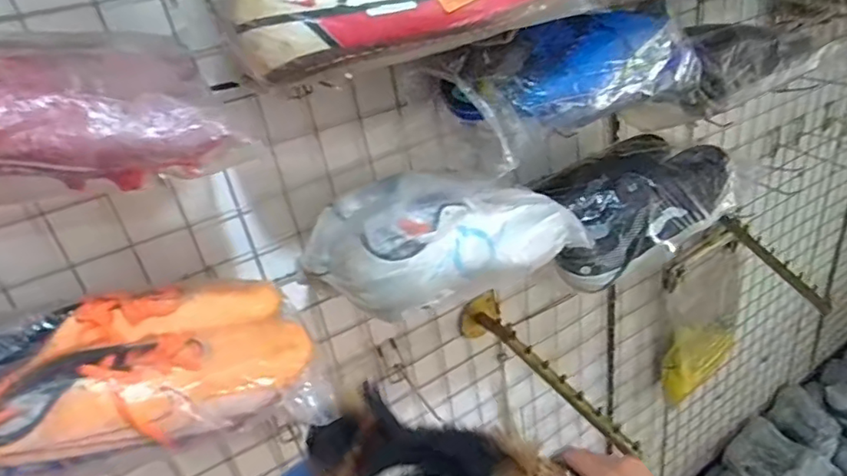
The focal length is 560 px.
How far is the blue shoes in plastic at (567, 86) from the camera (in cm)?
57.6
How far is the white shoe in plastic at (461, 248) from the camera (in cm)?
56.8
